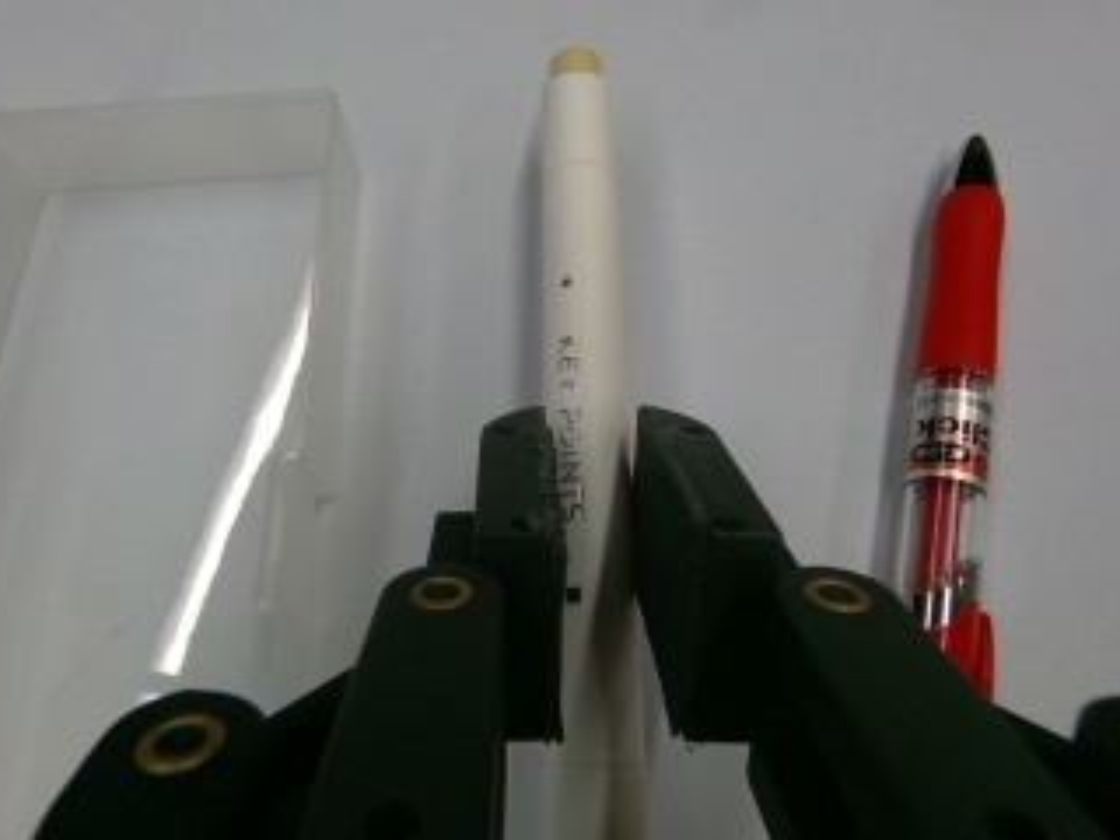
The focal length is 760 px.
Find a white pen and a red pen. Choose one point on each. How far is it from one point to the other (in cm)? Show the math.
White pen: pixel (593, 771), depth ≈ 8.3 cm
Red pen: pixel (950, 442), depth ≈ 11.5 cm
Gap in the image plane ≈ 6.7 cm
Depth gap = 11.5 − 8.3 = 3.2 cm
Straight-line distance = √(gap in the image plane² + depth gap²) = √(6.7² + 3.2²) = 7.4 cm
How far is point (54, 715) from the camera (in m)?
0.118
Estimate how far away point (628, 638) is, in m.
0.088
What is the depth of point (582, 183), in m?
0.114
